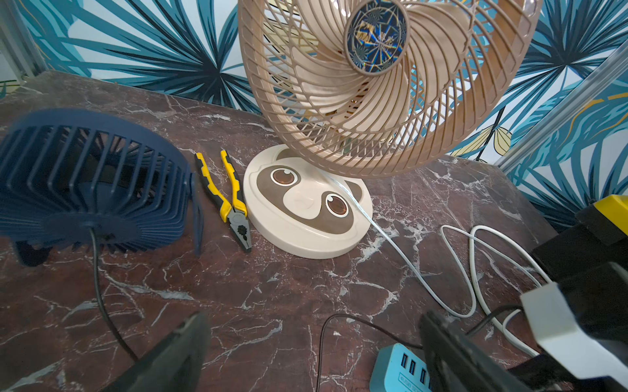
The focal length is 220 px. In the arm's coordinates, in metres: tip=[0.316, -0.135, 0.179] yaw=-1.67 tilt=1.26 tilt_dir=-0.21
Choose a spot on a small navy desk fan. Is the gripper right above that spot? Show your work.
Small navy desk fan: pixel (91, 179)
Spot straight below the gripper: (256, 377)
Error right in the image ~ -0.154 m
Error up in the image ~ 0.091 m
Image right, in the arm's axes = (cos(yaw), sin(yaw)) = (cos(-1.67), sin(-1.67)) = (-0.099, -0.995)
Image up, in the arm's axes = (-sin(yaw), cos(yaw)) = (0.995, -0.099)
Move = error right * image right + error up * image up = -0.154 * (-0.099, -0.995) + 0.091 * (0.995, -0.099) = (0.106, 0.144) m
Target = tip + move = (0.316, -0.135) + (0.106, 0.144) = (0.422, 0.009) m
Distance to move = sqrt(0.106**2 + 0.144**2) = 0.179 m
Lined up (within 0.02 m)? 0.179 >= 0.02, so no
